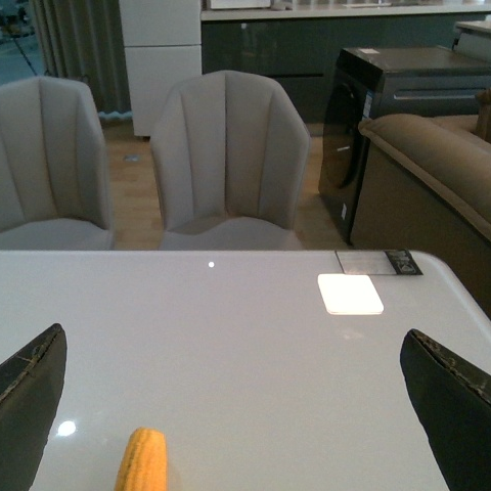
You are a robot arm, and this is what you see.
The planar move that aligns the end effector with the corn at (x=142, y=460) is 6.0 centimetres to the left and 28.1 centimetres down.
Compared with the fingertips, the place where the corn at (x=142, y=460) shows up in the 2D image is lower.
